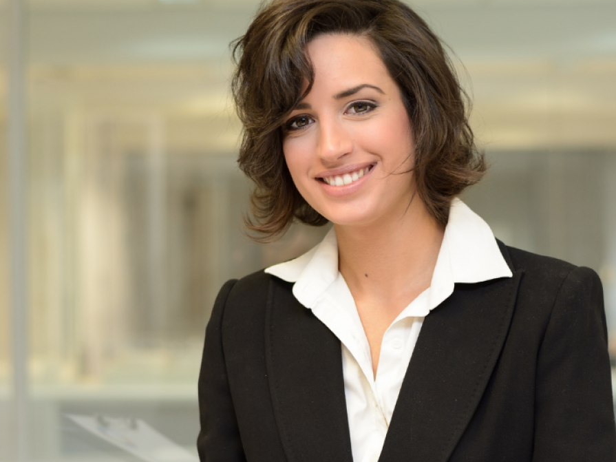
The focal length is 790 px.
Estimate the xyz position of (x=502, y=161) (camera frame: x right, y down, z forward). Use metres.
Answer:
(0.64, -0.23, 2.65)

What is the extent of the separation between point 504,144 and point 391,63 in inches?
54.6

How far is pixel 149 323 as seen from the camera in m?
2.69

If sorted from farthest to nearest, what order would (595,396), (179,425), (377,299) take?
(179,425) > (377,299) > (595,396)

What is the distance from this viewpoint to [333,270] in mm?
1503

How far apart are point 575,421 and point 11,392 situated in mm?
1923

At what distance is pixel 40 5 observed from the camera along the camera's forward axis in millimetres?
2471

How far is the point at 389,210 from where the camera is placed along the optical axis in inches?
55.6

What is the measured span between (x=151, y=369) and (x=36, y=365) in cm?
38

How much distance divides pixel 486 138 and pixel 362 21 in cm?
136

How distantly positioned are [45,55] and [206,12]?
54 cm

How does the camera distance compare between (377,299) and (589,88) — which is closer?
(377,299)

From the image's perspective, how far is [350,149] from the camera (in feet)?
4.31

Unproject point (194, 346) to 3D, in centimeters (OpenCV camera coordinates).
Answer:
(-39, 40, 270)

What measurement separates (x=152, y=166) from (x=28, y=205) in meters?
0.43

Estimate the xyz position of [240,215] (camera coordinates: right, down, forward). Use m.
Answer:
(-0.23, -0.05, 2.70)

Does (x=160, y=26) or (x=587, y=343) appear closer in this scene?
(x=587, y=343)

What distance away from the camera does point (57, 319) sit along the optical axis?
2.62 m

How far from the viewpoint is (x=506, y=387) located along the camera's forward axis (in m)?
1.27

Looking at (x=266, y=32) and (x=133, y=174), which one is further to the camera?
(x=133, y=174)

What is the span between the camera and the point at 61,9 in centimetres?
248

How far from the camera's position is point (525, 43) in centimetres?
256

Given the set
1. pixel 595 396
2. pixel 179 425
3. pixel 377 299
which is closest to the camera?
pixel 595 396
